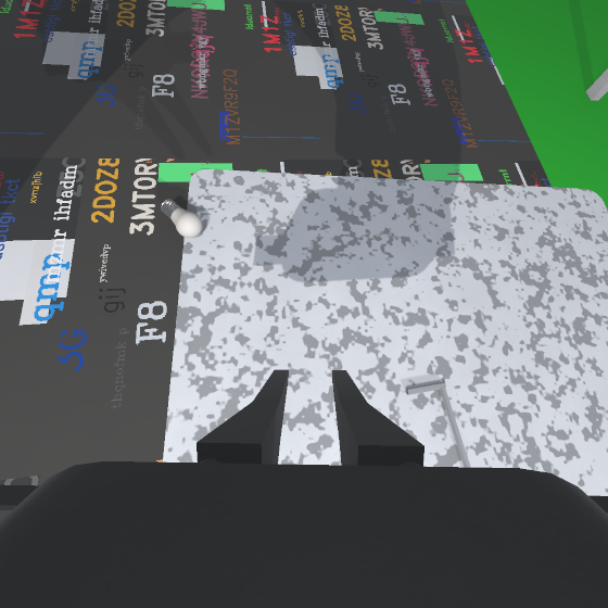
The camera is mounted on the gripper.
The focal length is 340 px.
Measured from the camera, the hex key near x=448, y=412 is 0.233 metres away.
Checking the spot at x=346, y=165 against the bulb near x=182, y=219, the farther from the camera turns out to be the spot at x=346, y=165.
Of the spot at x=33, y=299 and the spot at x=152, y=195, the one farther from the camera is the spot at x=152, y=195.
